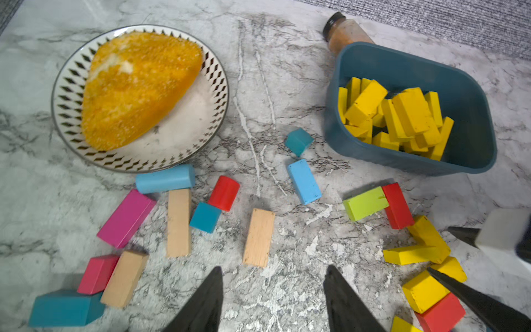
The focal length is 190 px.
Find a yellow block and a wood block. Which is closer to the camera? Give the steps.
Yellow block: at (436, 151), depth ≈ 28.1 cm
Wood block: at (262, 218), depth ≈ 22.3 cm
Depths: 22.3 < 28.1
Answer: wood block
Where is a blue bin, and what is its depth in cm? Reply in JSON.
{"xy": [401, 70], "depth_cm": 29.9}
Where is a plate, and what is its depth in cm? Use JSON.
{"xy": [189, 127], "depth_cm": 26.0}
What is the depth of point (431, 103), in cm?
30.2
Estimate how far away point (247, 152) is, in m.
0.271
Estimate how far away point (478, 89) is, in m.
0.276
